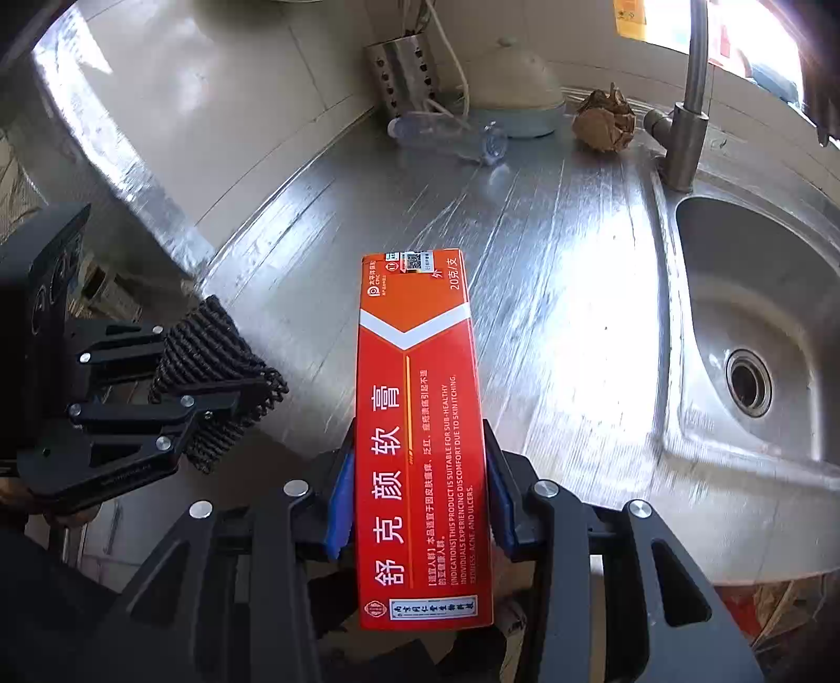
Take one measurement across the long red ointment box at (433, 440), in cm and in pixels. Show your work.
True span ≈ 4.0 cm
Opposite edges: (354, 444), (484, 438)
Span in the image = √((484 - 354)² + (444 - 438)²) = 130 px
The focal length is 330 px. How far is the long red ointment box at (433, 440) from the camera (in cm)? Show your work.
Depth = focal length × true span / span in the image = 330 × 4.0 / 130 = 10.2 cm
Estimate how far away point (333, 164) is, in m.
0.403
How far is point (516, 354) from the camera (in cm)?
22.5
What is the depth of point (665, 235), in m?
0.245
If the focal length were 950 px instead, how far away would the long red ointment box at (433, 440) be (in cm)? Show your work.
Depth = focal length × true span / span in the image = 950 × 4.0 / 130 = 29.2 cm
